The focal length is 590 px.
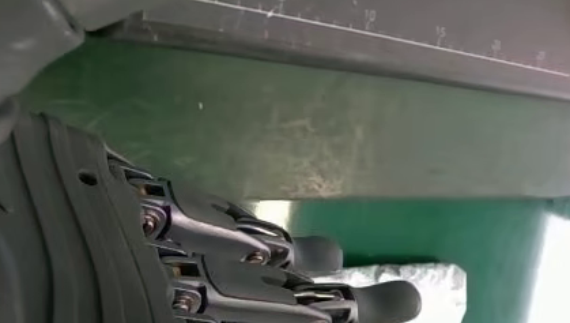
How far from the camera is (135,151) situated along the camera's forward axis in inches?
9.96

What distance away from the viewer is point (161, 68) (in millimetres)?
246

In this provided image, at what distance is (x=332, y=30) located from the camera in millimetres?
255

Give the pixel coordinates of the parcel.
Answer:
[425, 277]

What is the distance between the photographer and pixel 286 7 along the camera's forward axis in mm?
242
